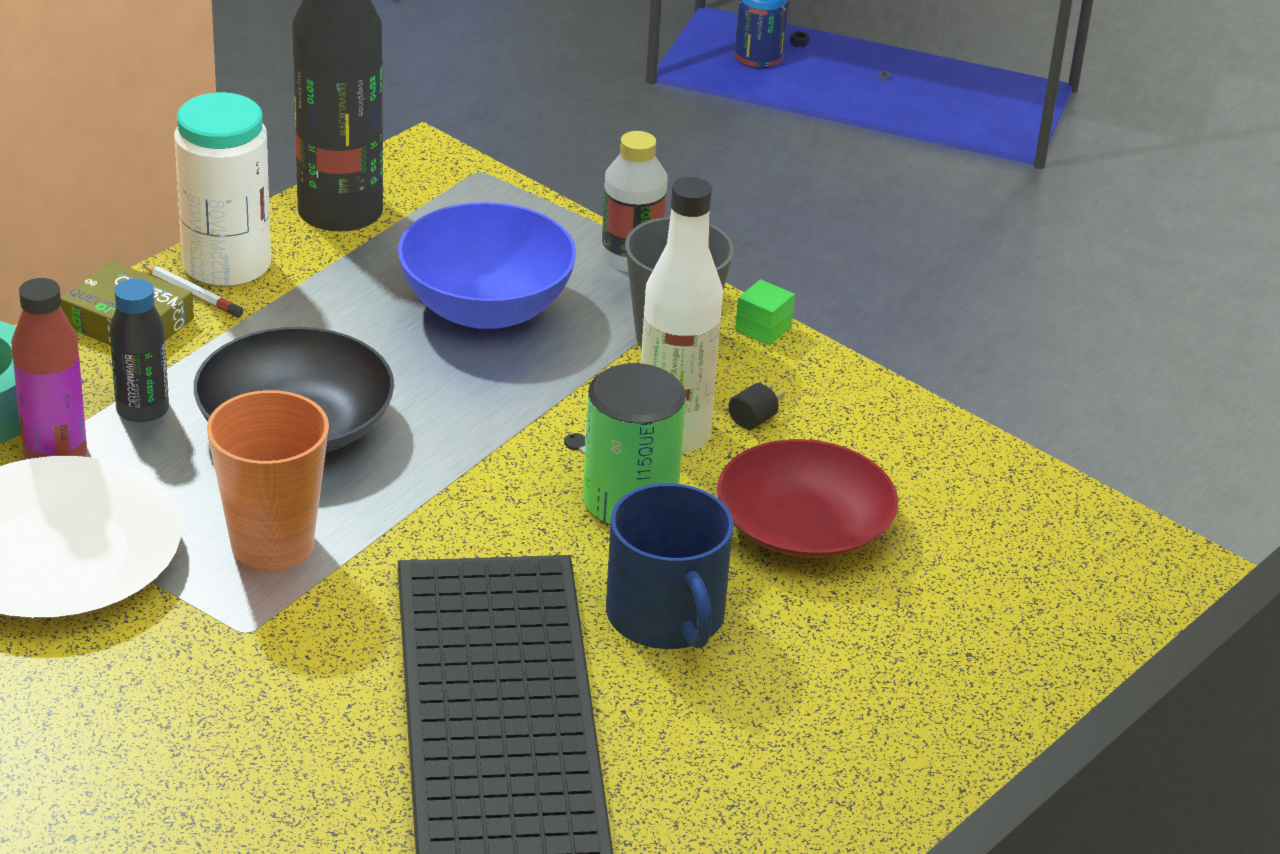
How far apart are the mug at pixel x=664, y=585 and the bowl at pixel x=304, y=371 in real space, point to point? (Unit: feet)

approximately 1.4ft

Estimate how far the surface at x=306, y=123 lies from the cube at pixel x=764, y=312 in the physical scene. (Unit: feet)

approximately 1.4ft

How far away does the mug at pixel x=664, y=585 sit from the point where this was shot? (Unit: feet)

approximately 6.4ft

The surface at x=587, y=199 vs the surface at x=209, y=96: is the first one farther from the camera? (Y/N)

Y

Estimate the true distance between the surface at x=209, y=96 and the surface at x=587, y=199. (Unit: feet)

approximately 5.1ft

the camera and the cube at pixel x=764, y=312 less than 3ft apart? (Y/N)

N

